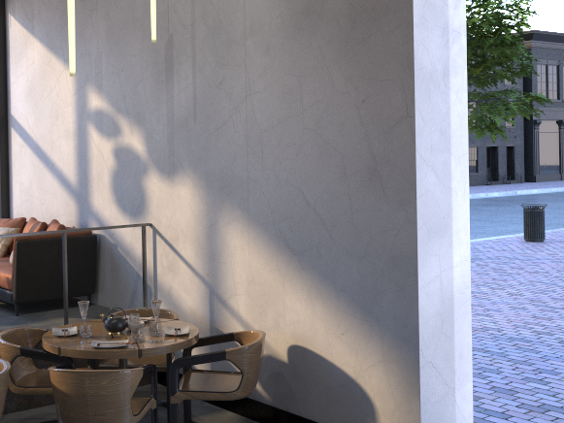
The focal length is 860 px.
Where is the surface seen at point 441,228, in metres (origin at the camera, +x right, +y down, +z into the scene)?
(0.97, 0.10, 5.39)

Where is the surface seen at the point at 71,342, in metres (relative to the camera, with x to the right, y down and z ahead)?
(-1.41, 0.88, 5.76)

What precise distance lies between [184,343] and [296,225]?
3.68ft

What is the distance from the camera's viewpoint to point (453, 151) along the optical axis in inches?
214

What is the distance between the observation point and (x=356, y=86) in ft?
18.2

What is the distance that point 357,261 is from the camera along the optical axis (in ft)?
18.5

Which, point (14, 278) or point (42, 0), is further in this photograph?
point (42, 0)

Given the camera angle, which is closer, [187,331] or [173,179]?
[187,331]

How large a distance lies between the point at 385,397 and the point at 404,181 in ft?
4.48

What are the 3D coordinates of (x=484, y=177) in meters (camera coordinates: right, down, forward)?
(10.10, -1.75, 43.82)

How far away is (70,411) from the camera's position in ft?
16.8

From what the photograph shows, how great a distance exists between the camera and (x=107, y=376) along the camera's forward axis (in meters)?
5.04

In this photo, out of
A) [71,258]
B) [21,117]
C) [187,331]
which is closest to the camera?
[187,331]

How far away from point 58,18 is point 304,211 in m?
4.18

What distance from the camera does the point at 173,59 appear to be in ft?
23.4

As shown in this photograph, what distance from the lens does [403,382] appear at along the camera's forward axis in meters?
5.42

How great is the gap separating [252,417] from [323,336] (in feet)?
3.48

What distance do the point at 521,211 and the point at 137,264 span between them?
22333 mm

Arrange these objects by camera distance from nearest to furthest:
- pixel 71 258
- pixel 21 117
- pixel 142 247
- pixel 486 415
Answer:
pixel 486 415
pixel 142 247
pixel 71 258
pixel 21 117

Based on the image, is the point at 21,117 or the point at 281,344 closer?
the point at 281,344

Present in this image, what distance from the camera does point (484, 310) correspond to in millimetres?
11064

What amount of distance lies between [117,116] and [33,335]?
2.39 meters

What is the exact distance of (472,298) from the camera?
1196 cm
